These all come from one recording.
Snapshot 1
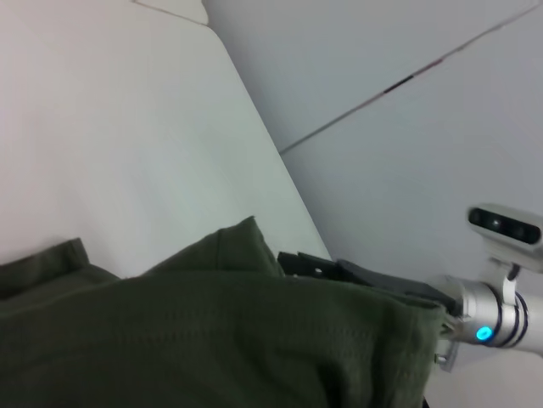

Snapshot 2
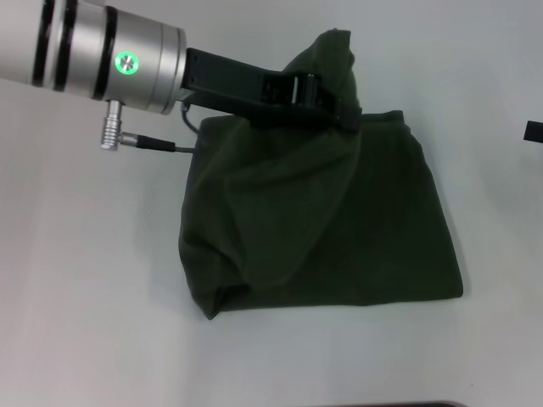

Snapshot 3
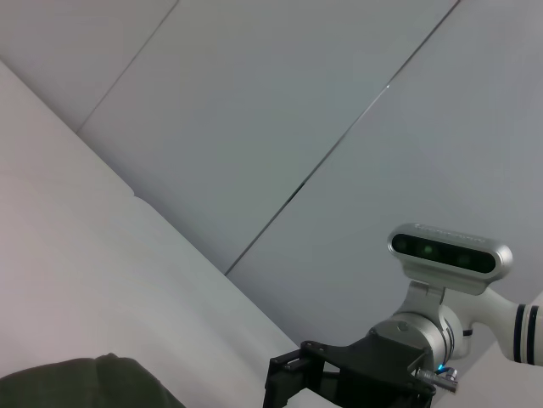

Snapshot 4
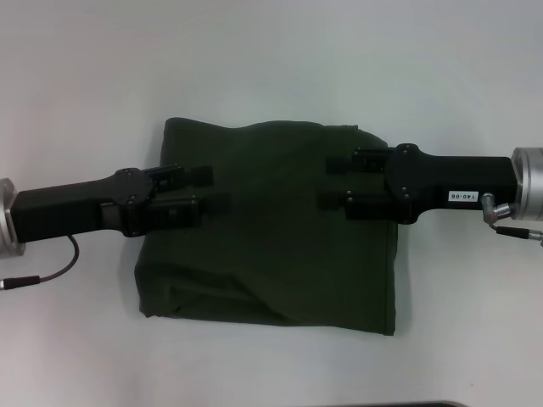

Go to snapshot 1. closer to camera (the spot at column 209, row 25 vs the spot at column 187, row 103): The spot at column 187, row 103.
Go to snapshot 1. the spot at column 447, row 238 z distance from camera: 72 cm.
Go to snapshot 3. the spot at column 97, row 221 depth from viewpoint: 67 cm.
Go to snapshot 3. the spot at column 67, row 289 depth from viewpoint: 47 cm.
